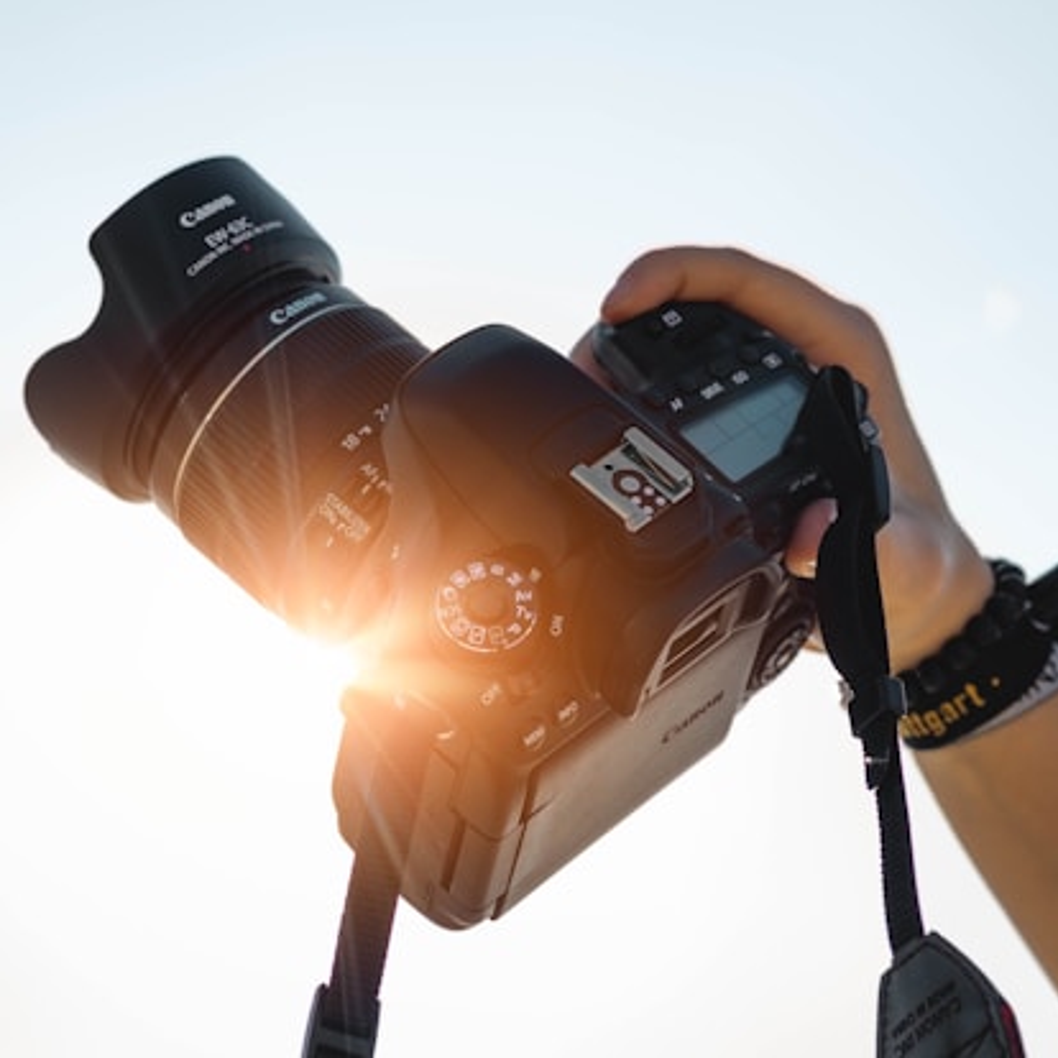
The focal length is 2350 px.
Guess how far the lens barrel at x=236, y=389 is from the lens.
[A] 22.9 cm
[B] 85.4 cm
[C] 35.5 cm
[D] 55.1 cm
D
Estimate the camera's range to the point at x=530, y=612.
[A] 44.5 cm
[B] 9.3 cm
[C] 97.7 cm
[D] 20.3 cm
A
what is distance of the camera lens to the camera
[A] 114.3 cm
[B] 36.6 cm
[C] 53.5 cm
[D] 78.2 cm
C
